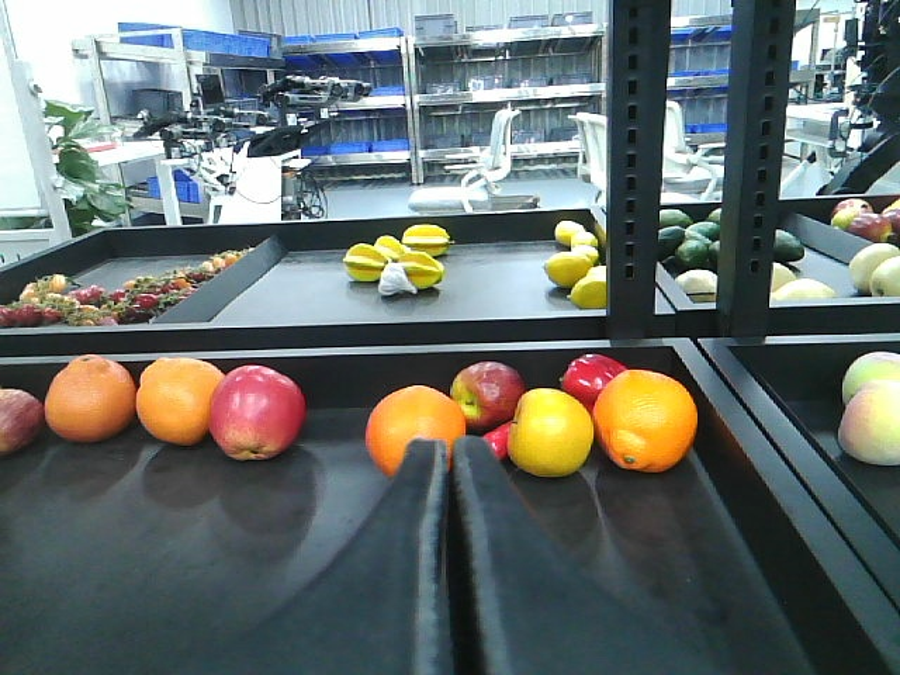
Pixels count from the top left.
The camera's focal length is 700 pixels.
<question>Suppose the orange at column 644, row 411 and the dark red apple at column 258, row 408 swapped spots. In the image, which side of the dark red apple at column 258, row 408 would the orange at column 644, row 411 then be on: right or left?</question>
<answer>left</answer>
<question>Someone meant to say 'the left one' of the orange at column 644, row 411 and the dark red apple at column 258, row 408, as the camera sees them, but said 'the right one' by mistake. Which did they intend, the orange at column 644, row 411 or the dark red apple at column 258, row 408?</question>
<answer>the dark red apple</answer>
